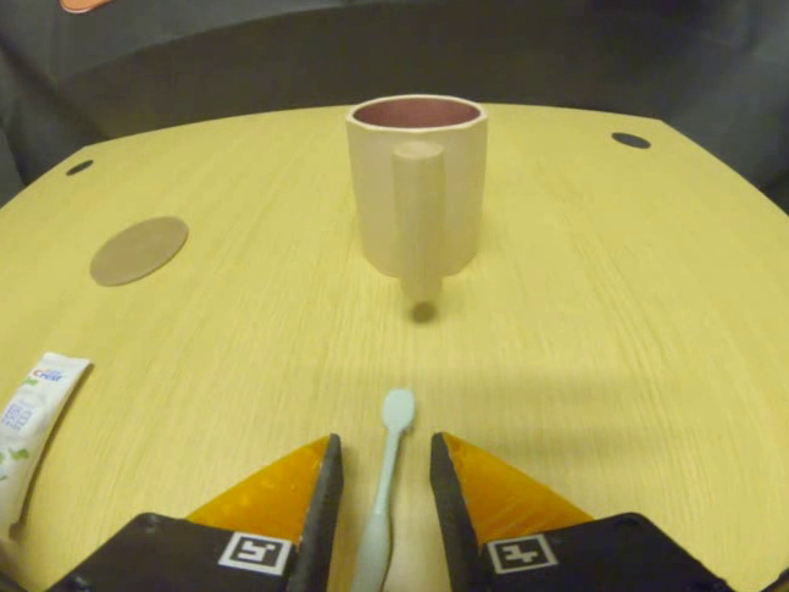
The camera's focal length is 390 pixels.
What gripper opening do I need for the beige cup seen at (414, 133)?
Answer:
Approximately 68mm.
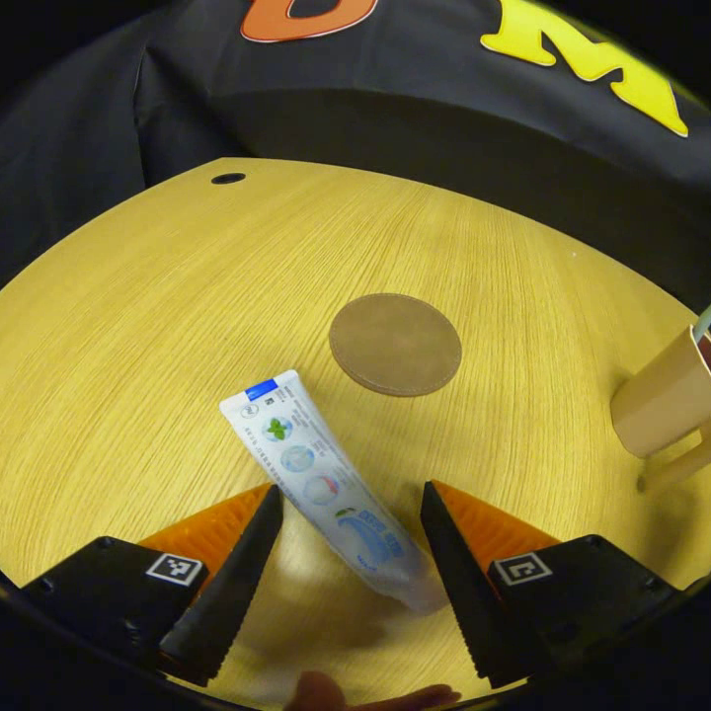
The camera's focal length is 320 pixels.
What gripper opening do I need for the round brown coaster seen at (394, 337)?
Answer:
Approximately 93mm.
